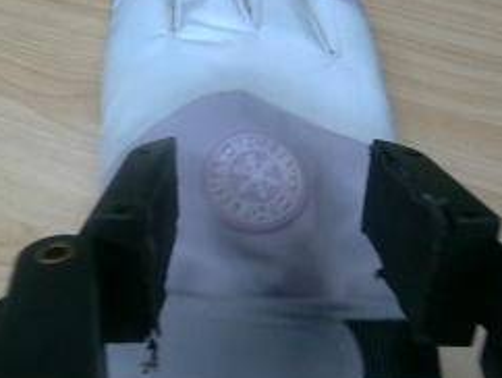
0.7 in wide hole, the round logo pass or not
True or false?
false

